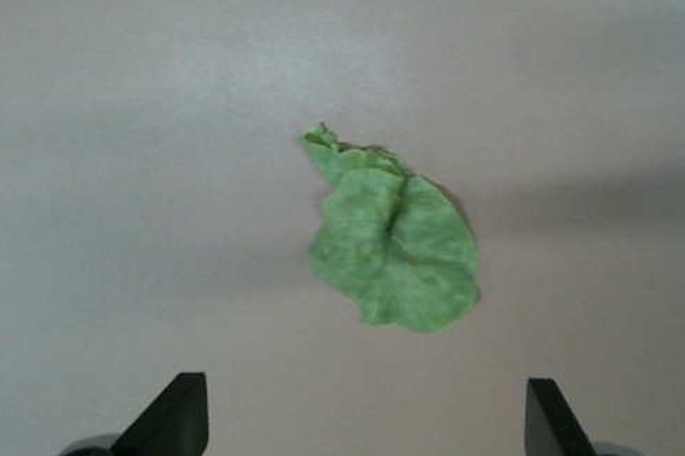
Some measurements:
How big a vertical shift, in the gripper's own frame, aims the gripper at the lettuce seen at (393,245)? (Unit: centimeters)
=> Up by 1.9 centimetres
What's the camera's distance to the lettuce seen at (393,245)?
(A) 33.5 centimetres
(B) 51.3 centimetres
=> (A) 33.5 centimetres
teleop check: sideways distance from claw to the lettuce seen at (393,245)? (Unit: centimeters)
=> Right by 0.5 centimetres
